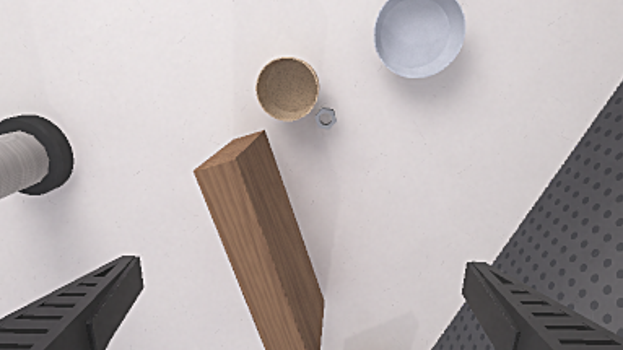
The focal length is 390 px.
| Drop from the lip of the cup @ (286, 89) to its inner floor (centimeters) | 3.7 |
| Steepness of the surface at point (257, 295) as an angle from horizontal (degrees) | 0 |
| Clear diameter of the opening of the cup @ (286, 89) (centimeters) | 5.5 |
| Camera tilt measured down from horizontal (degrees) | 71 |
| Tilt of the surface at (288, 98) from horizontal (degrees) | 0 |
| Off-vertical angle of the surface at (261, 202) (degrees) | 1 |
